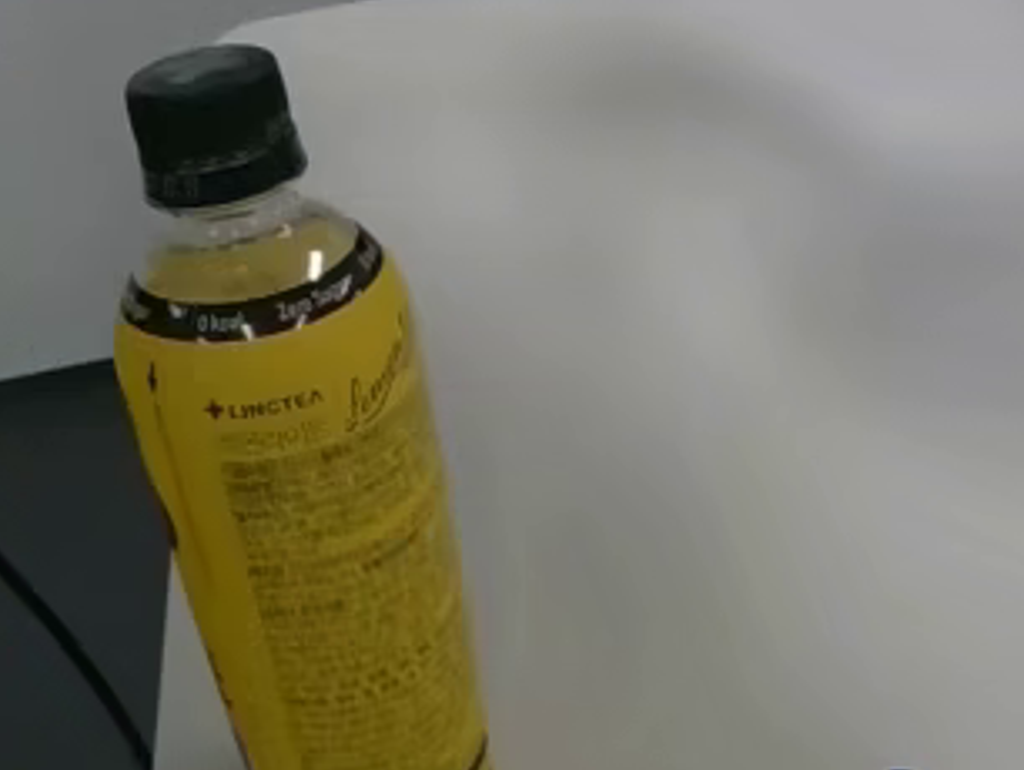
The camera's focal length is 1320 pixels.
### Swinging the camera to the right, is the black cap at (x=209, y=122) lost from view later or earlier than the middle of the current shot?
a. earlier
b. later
a.

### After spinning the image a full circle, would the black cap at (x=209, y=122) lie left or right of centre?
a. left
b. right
a.

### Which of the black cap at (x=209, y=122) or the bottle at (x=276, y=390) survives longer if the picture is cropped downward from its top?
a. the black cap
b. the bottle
b.

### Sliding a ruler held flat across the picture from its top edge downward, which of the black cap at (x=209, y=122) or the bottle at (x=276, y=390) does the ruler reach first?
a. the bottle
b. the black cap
b.

